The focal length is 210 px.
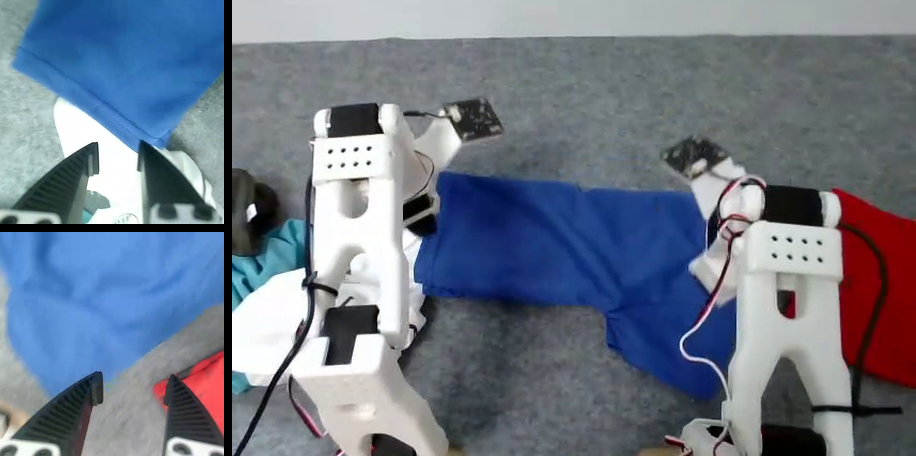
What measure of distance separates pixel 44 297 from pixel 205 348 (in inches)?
6.42

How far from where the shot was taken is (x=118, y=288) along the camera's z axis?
7.39 inches

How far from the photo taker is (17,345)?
0.678 ft

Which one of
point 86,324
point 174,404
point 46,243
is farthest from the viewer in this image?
point 86,324

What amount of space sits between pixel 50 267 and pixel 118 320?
7.5 cm

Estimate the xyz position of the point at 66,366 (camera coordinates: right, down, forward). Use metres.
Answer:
(-0.046, 0.023, 0.216)

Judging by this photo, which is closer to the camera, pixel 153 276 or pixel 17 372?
pixel 153 276

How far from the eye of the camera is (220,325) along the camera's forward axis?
0.201m

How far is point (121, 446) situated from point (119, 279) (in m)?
0.195

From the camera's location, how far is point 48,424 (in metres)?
0.088

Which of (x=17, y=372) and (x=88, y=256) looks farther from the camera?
(x=17, y=372)

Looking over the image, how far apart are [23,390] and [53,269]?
0.128m

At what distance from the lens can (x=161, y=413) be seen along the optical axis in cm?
24.0

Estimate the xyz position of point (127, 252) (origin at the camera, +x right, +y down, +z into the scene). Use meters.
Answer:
(0.013, -0.077, 0.176)

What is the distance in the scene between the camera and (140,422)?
0.244m

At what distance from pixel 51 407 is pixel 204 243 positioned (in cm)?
17.2

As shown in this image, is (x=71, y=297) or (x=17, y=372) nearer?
(x=71, y=297)

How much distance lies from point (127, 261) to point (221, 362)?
130 mm

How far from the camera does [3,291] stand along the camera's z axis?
18.8 centimetres

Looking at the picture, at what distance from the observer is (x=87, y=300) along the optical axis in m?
0.192

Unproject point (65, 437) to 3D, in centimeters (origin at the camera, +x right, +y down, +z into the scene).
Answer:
(-1.8, 3.7, 8.4)

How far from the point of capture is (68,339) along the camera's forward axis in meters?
0.205

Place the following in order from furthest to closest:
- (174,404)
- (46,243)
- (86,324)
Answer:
1. (86,324)
2. (46,243)
3. (174,404)
